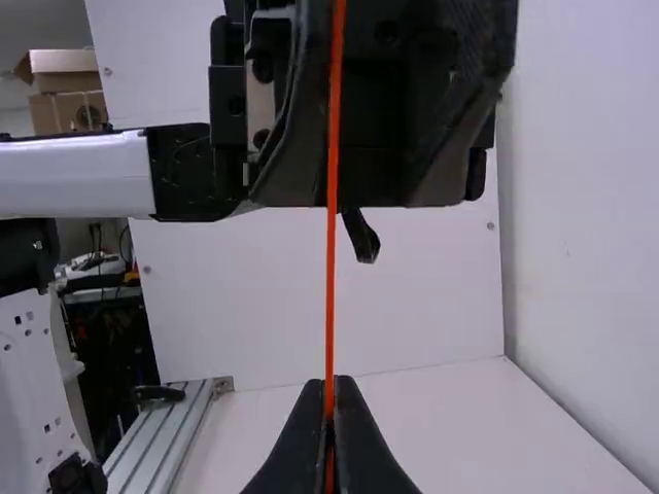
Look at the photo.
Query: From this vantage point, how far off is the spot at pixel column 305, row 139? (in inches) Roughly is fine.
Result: 4 in
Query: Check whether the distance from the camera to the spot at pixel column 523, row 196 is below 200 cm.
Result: yep
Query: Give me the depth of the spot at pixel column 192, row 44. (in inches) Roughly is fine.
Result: 30 in
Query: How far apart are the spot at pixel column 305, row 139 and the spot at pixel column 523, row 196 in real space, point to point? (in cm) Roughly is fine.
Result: 81 cm
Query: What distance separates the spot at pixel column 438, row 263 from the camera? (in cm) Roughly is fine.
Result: 88 cm
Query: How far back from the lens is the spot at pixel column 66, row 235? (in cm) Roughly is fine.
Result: 165 cm
